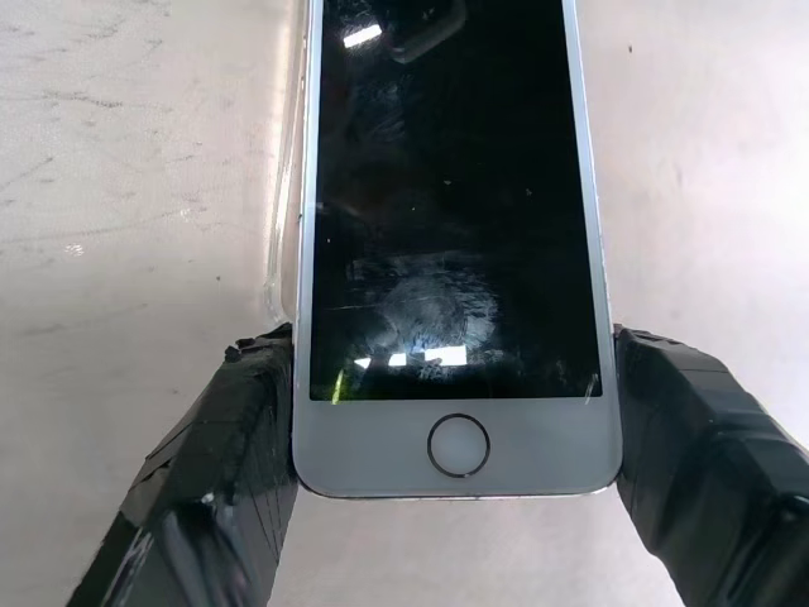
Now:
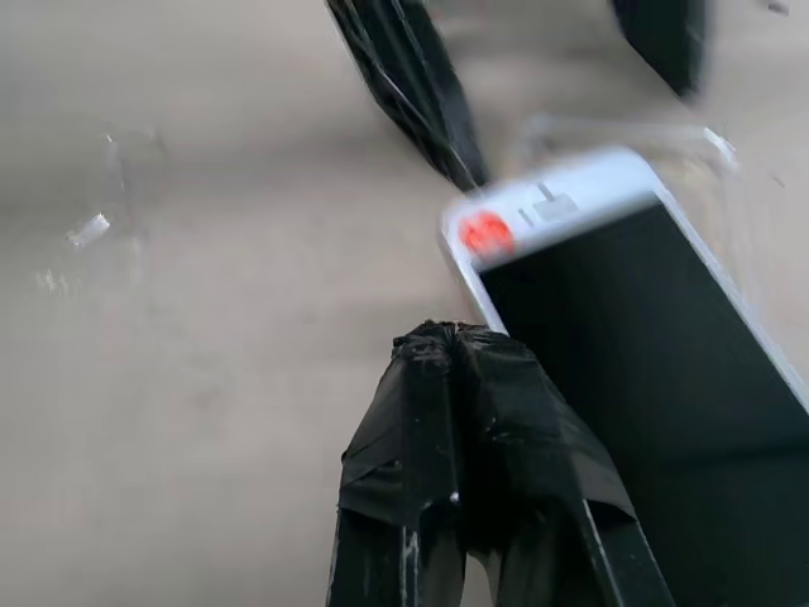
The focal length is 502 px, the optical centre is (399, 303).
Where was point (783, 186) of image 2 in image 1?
[625, 57]
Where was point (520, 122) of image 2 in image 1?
out of view
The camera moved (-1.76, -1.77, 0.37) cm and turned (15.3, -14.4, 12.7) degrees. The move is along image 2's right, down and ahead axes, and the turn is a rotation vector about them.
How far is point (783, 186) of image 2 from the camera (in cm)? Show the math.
Match in image 1: (625, 57)
Lens distortion: small
Without the rotation = (625, 57) rotated by (-15.3, 14.4, -12.7) degrees = (712, 128)
Shift in x = 712 - 783 = -71 px
Pixels from centre = 712 - 399 = 313 px
Depth = (focal length * move right - pixels from centre * move ahead) / shift = (502 * (-1.76) - 313 * 0.37) / (-71) = (-883.52 - 115.81) / (-71) = -999.33 / (-71) = 14.1 cm
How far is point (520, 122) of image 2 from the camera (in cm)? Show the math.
Match in image 1: out of view, so can't triangulate
Estimated depth ≈ 13.9 cm
